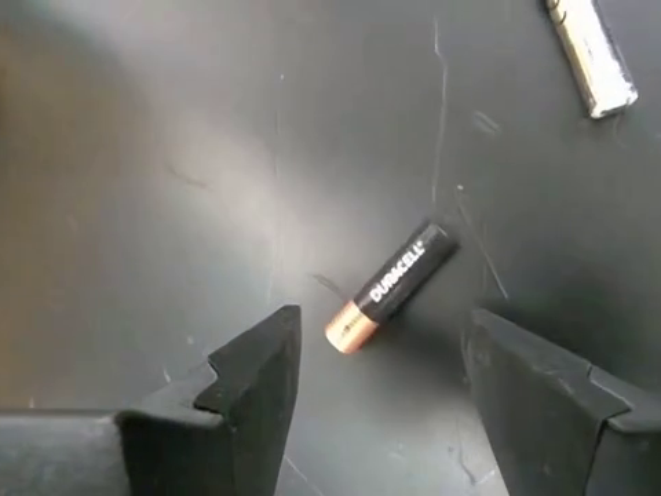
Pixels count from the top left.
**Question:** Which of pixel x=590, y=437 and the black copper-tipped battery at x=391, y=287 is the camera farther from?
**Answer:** The black copper-tipped battery at x=391, y=287.

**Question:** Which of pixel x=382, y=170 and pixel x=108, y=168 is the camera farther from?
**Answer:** Pixel x=108, y=168.

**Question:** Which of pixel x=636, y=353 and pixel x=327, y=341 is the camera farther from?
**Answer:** Pixel x=327, y=341.

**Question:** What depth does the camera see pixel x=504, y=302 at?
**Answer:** 13 centimetres.

